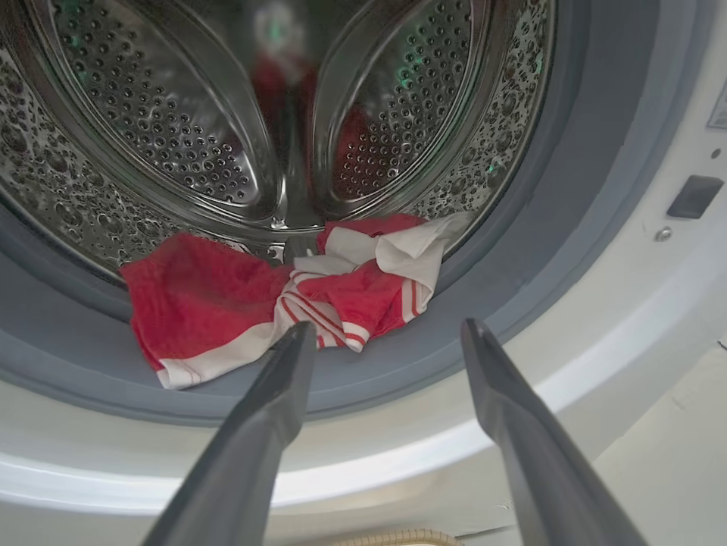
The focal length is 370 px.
(1) What distance is there between the spot at pixel (329,323) and the spot at pixel (603,249)? In cm, please.
Solution: 15.1 centimetres
(2) Which one is closer to the lens, the spot at pixel (126,323) or the spot at pixel (455,444), in this image?
Solution: the spot at pixel (126,323)
(3) Guess how far the spot at pixel (603,249) is from the lens. In cm, please.
Solution: 17.3 centimetres
(4) From this vantage point, how far off is the spot at pixel (581,389)? In cm, please.
Solution: 22.5 centimetres
(5) How far is the spot at pixel (329,323) from where the picture was taken? In cm, please.
Solution: 22.4 centimetres
(6) Estimate, in the real 3D scene, the distance from the spot at pixel (386,333) to the spot at pixel (581,389). In cm, please.
Solution: 13.0 centimetres
